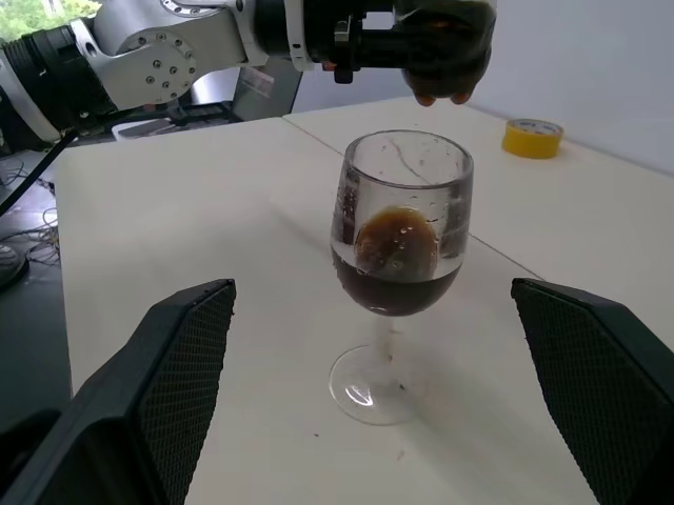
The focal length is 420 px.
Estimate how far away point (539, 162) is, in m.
0.630
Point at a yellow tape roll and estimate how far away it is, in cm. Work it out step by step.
Location: (532, 138)
Edge pixels: (504, 134), (560, 142)
Apparent size = √((560 − 504)² + (142 − 134)²) = 57 px
Actual size ≈ 8.2 cm
Depth = focal length × actual size ÷ apparent size = 420 × 8.2 ÷ 57 = 60.4 cm
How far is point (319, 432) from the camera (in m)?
0.259
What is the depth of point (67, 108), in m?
0.266
